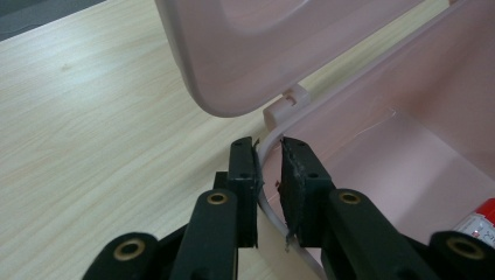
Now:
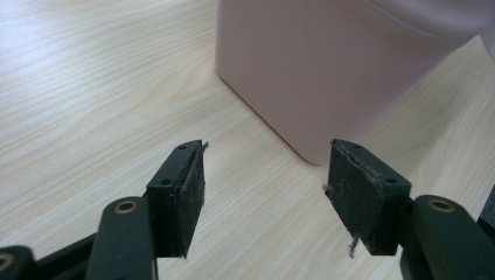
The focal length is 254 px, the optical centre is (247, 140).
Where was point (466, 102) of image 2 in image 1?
out of view
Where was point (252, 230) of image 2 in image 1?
out of view
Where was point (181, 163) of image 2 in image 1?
on the gripper
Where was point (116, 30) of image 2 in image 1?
[133, 177]
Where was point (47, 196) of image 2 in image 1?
out of view
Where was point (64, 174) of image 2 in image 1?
out of view
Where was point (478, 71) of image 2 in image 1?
out of view
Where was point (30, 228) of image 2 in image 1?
out of view
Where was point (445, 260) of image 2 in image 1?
on the gripper
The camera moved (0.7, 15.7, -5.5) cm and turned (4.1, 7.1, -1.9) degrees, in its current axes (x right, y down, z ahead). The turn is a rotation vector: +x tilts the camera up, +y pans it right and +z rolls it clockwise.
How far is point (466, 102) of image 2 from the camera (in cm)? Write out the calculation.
Match in image 1: out of view, so can't triangulate
Depth by eye ≈ 29.2 cm
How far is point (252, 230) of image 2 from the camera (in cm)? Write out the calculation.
Match in image 1: out of view, so can't triangulate
Depth by eye ≈ 17.6 cm
